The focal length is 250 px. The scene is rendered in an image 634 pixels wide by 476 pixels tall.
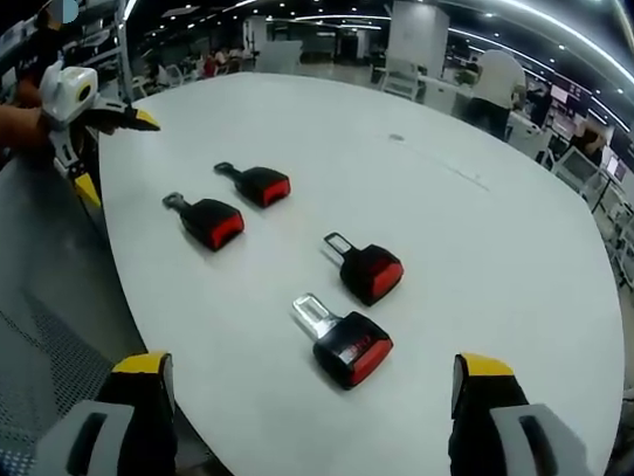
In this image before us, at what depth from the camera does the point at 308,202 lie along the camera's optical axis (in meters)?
0.35

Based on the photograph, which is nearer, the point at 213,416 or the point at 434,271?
the point at 213,416

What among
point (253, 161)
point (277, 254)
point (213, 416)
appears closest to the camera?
point (213, 416)

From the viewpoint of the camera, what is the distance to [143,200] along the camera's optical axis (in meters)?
0.33

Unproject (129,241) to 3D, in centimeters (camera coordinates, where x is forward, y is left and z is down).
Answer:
(26.5, 25.3, 0.0)

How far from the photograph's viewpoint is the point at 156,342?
0.18m

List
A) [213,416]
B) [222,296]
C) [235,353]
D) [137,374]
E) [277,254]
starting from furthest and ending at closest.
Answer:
[277,254] > [222,296] > [235,353] > [213,416] > [137,374]

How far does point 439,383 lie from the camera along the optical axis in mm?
173

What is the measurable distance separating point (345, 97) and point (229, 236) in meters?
0.78

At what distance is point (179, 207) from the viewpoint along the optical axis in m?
0.31

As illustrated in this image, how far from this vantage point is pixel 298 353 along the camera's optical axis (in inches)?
7.46

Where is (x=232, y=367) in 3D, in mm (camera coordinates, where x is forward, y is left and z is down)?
(173, 68, 105)

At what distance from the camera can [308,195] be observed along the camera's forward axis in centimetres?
36.5

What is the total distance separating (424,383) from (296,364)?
0.372 ft

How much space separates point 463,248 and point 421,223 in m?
0.07

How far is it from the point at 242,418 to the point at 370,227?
263 mm

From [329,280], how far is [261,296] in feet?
0.23

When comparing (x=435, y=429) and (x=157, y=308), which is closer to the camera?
(x=435, y=429)

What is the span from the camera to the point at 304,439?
0.447 feet

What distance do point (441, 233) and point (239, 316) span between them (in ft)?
0.96

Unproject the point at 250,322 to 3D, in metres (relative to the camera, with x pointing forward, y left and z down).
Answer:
(0.207, 0.059, 0.075)

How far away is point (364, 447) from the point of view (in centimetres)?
13.2

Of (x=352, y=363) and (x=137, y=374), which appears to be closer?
(x=137, y=374)
